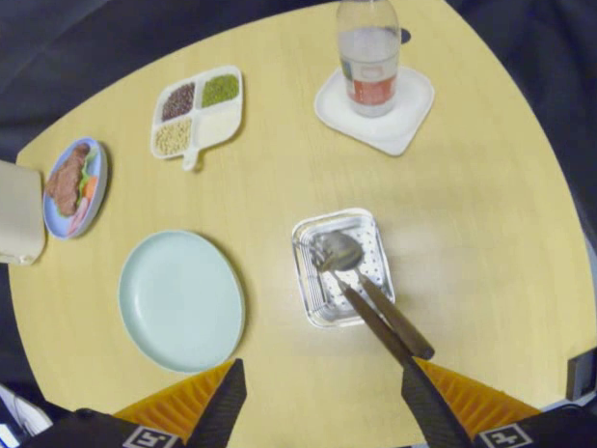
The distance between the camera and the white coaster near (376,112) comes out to 13.5 in.
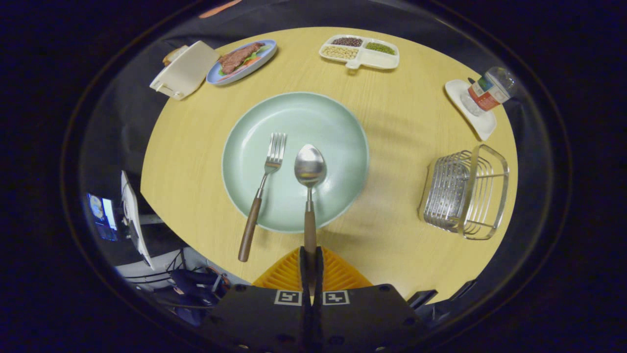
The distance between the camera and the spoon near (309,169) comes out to 7.6 in.
